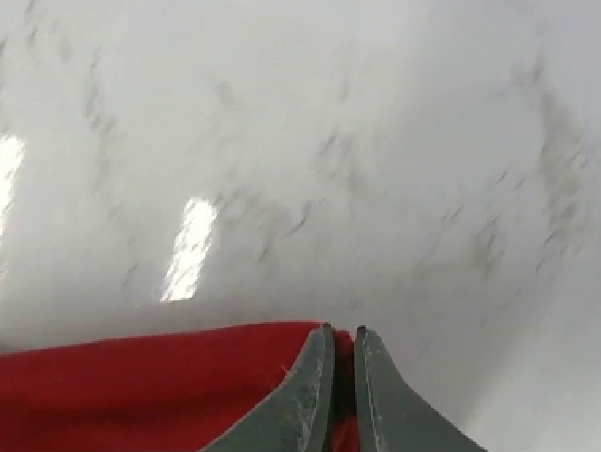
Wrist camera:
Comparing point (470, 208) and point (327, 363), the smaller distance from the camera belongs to point (327, 363).
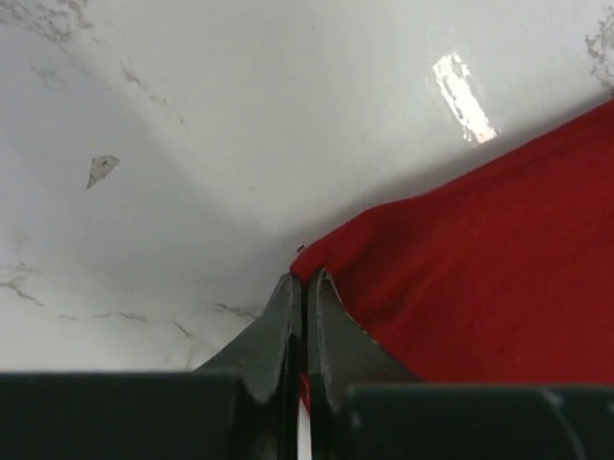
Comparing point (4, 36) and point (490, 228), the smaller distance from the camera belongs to point (4, 36).
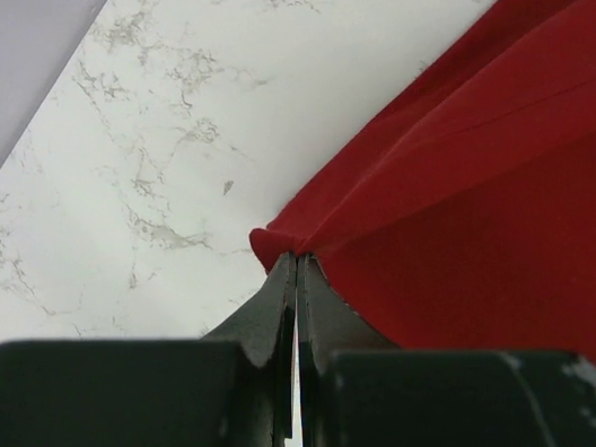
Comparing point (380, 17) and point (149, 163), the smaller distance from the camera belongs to point (380, 17).
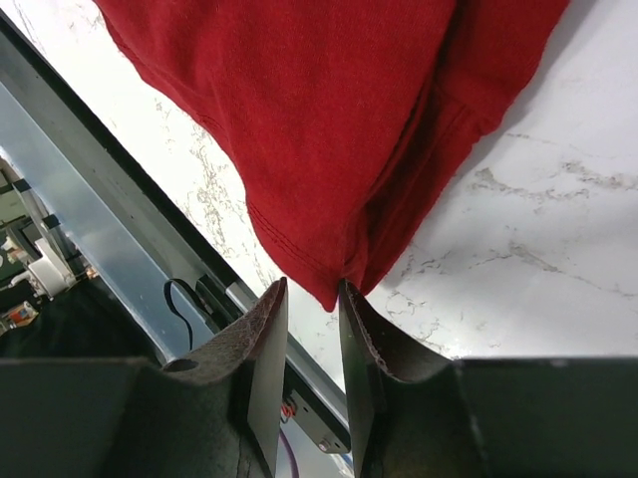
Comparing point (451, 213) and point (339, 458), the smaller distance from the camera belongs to point (451, 213).
